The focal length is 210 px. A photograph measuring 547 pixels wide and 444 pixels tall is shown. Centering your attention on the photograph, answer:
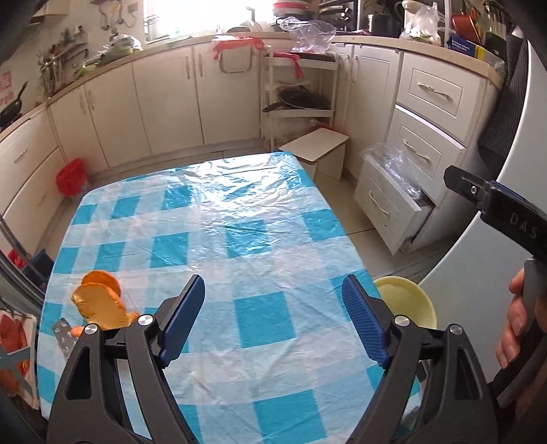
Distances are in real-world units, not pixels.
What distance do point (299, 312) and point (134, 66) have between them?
4.528ft

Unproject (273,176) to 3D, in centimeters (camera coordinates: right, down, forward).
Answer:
(0.3, -8.2, 37.7)

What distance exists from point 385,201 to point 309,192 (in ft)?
1.536

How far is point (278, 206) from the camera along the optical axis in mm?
322

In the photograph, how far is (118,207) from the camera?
12.68 inches

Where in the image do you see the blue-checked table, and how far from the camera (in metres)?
(212,219), 0.304 metres

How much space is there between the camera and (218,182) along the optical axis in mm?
365

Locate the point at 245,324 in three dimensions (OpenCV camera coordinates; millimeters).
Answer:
(-27, 106, 198)

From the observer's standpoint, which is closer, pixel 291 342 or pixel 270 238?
pixel 291 342

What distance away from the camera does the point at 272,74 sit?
2.675 feet

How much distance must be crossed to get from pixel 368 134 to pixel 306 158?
332 mm

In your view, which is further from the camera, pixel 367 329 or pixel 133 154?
pixel 133 154

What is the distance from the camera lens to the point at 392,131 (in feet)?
2.139

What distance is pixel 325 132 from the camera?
0.959 m

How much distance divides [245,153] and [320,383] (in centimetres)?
130.7

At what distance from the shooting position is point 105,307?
6.82 inches

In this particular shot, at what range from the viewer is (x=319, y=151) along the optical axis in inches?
32.02

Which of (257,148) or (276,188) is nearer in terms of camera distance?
(276,188)
